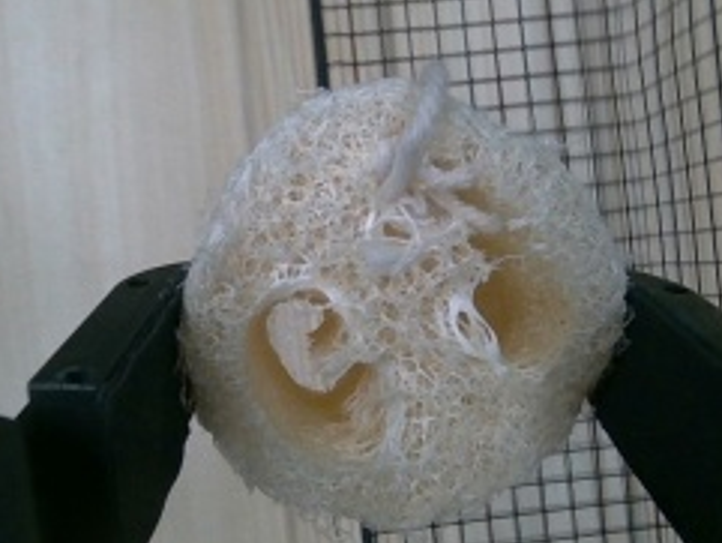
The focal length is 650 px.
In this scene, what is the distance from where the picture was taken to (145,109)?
0.284 m

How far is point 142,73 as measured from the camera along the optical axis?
0.284m

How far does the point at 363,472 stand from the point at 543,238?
33mm

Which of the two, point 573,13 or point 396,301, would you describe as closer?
point 396,301

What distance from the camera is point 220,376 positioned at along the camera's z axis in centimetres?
7.7

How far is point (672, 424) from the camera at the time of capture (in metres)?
0.077

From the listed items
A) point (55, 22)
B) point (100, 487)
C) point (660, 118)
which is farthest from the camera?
point (660, 118)

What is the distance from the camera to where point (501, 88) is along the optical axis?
0.296 m

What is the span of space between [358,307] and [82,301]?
0.805 ft

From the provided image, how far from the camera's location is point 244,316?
2.86 inches

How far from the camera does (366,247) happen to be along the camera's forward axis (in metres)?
0.070

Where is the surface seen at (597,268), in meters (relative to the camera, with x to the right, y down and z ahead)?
(0.027, 0.000, 0.076)

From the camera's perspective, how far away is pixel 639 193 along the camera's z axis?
0.300 m

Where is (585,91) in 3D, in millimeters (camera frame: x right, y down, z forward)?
(102, -82, 298)

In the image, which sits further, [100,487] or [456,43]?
[456,43]

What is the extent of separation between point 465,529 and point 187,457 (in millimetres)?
129

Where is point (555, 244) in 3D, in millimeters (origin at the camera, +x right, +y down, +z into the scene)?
(21, -3, 73)

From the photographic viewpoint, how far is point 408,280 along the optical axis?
72 mm

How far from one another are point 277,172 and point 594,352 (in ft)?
0.142

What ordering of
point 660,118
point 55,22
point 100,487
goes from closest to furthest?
point 100,487
point 55,22
point 660,118

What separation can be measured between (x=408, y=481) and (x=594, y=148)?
0.257m

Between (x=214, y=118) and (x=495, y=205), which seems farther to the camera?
(x=214, y=118)

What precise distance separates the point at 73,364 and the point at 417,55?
0.839 feet
